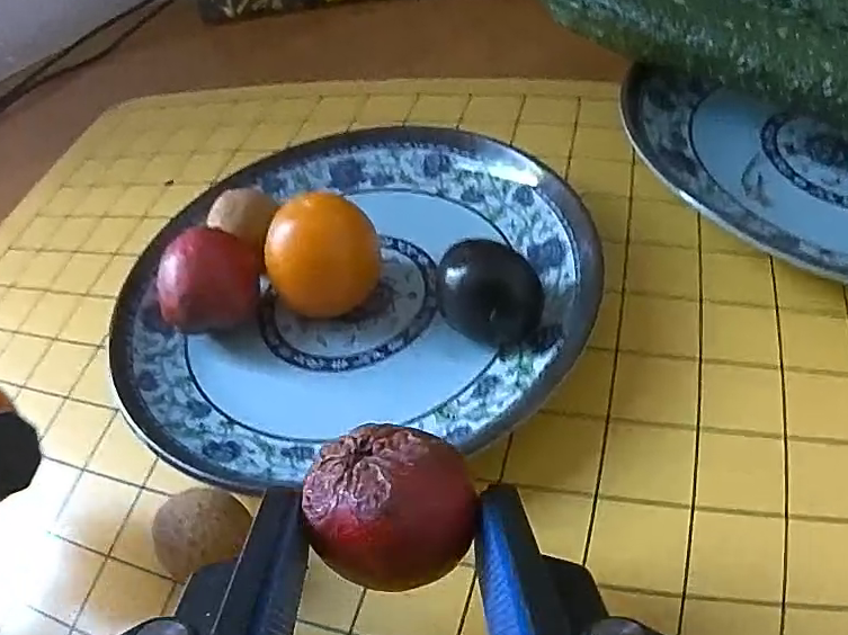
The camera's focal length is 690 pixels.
If columns are counted from the image's right edge, is the tan round fruit at (202,524)'s column number minus the wrinkled red fruit at (390,503)'s positive or negative? Answer: positive
Which of the wrinkled red fruit at (390,503) or the tan round fruit at (202,524) would come nearer the other if slid rightward in the camera's view? Answer: the tan round fruit
